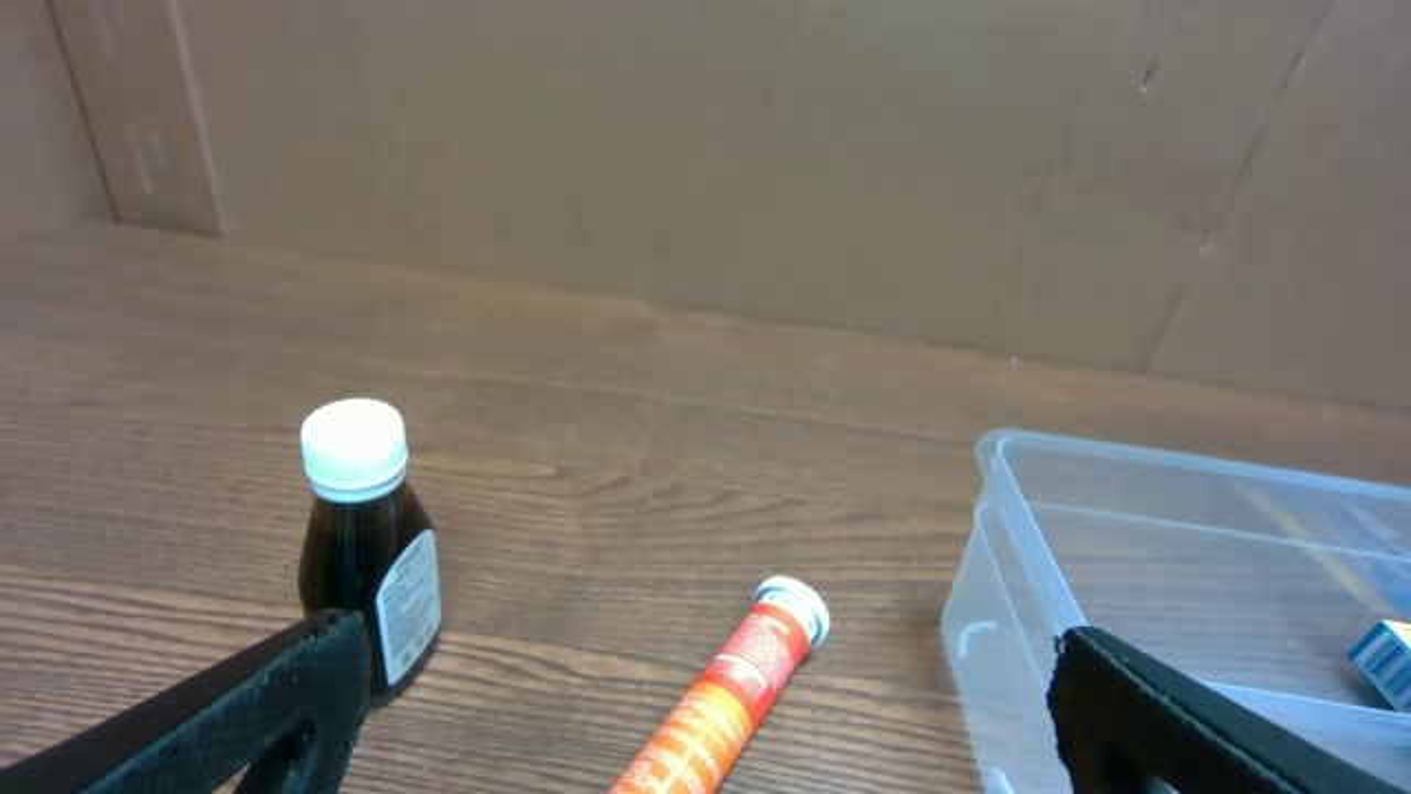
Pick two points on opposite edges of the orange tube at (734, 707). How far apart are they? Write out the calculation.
Actual span ~ 2.6 cm
Opposite edges: (696, 680), (757, 724)
Span in pixels = sqrt((757 - 696)**2 + (724 - 680)**2) = 75 px
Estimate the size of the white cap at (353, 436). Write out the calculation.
Actual span ~ 3.3 cm
Opposite edges: (349, 399), (360, 502)
Span in pixels = sqrt((360 - 349)**2 + (502 - 399)**2) = 104 px
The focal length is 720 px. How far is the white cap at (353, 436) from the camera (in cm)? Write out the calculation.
Depth = focal length * actual span / span in pixels = 720 * 3.3 / 104 = 22.8 cm
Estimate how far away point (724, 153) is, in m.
0.553
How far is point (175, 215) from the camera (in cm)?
60.4
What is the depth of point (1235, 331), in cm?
60.4
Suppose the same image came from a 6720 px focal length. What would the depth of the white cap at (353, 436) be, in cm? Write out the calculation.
Depth = focal length * actual span / span in pixels = 6720 * 3.3 / 104 = 213.2 cm
